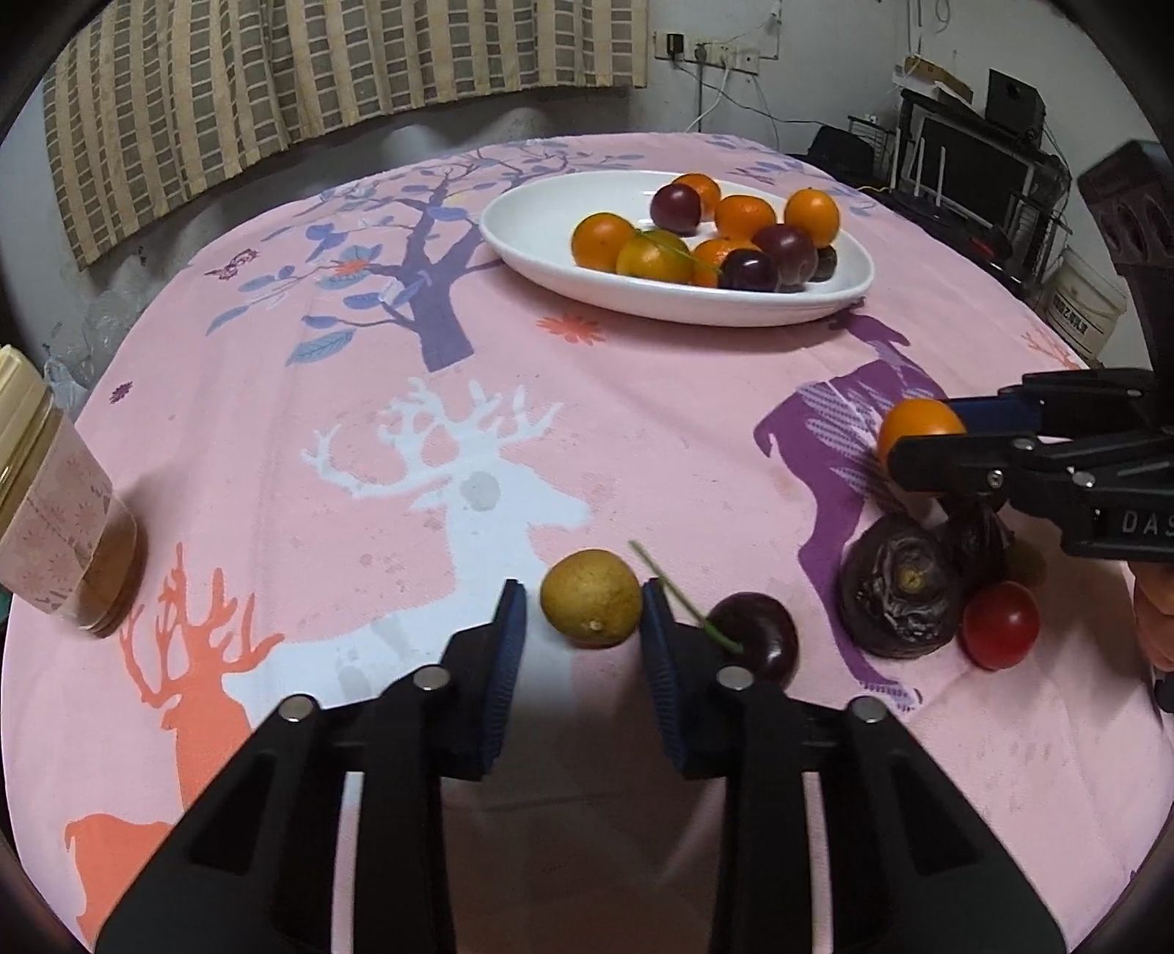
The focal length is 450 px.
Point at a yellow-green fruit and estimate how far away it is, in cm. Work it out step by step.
Pixel: (588, 597)
Endpoints: (564, 559), (622, 640)
Size in pixels = sqrt((622 - 564)^2 + (640 - 559)^2) = 100 px
Real size ≈ 2.6 cm
Distance = focal length * real size / size in pixels = 450 * 2.6 / 100 = 11.7 cm
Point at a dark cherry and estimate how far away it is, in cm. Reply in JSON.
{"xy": [674, 210], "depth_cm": 26.6}
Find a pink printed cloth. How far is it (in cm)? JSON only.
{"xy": [348, 425], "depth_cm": 17.3}
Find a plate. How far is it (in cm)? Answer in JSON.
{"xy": [532, 220], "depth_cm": 27.8}
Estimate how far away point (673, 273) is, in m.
0.19
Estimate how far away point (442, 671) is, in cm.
7.8
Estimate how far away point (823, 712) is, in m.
0.07
